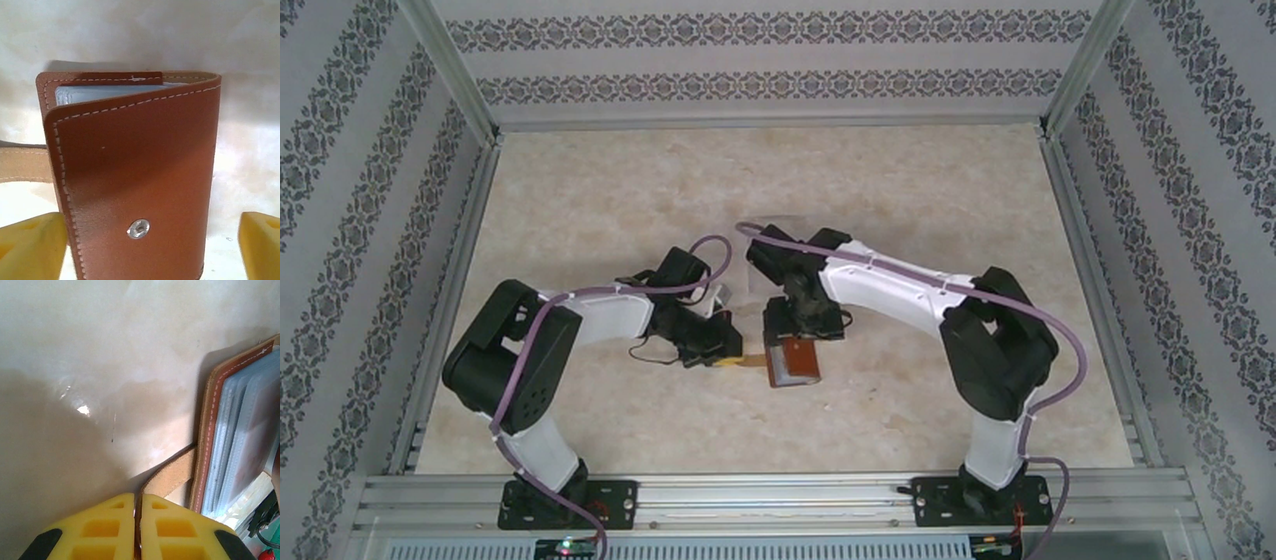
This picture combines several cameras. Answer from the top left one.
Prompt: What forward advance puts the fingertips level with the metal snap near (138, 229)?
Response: 0.6 cm

